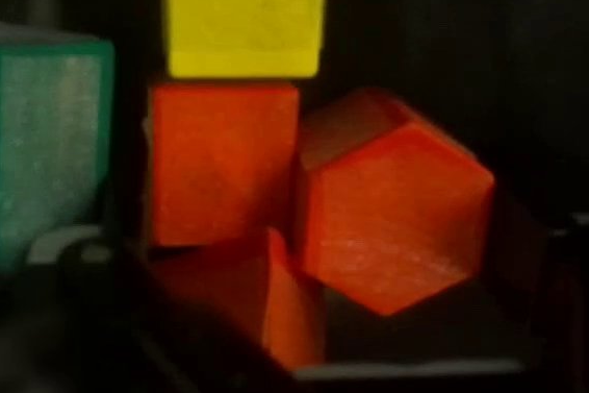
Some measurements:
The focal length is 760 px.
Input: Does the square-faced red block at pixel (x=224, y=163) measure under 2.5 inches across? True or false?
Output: true
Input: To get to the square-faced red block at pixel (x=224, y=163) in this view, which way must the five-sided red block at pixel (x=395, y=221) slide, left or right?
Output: left
